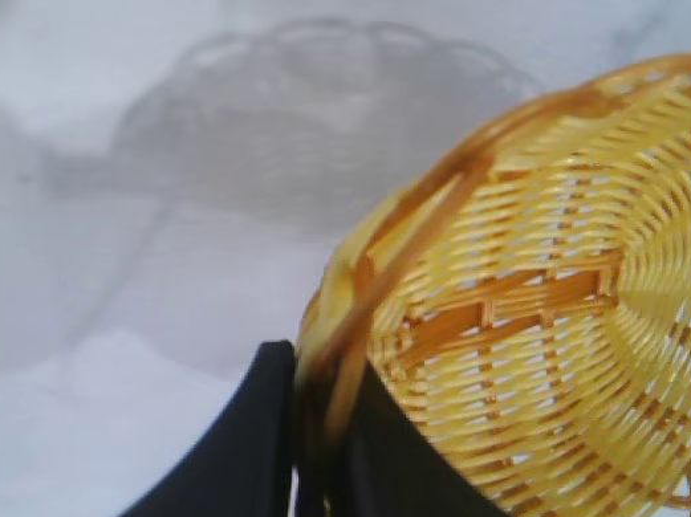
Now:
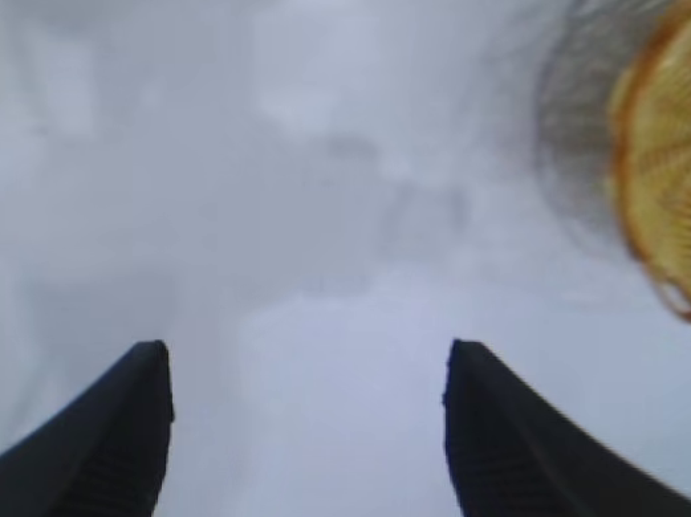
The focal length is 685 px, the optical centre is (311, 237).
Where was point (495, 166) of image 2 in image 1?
[223, 371]
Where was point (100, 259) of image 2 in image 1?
out of view
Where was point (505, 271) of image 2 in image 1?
hidden
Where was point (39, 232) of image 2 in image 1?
out of view
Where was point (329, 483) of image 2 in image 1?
out of view
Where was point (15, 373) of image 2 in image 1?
out of view
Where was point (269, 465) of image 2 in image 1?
out of view
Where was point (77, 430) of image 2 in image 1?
on the gripper
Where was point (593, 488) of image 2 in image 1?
on the gripper
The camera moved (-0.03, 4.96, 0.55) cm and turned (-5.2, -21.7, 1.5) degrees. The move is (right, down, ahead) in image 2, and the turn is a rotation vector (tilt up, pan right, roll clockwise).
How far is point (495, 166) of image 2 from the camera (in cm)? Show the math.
Match in image 1: (223, 371)
Lens distortion: small
Corrected for the turn = (223, 371) rotated by (5.2, 21.7, -1.5) degrees = (489, 308)
Disparity in y = 308 - 166 = 142 px
Pixels from centre = 308 - 237 = 71 px
Depth = (focal length * move down - pixels from centre * move ahead) / disparity = (685 * 4.96 - 71 * 0.55) / 142 = (3397.6 - 39.05) / 142 = 3358.55 / 142 = 23.7 cm
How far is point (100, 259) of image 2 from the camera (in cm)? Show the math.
Match in image 1: out of view, so can't triangulate
Depth ≈ 23.6 cm
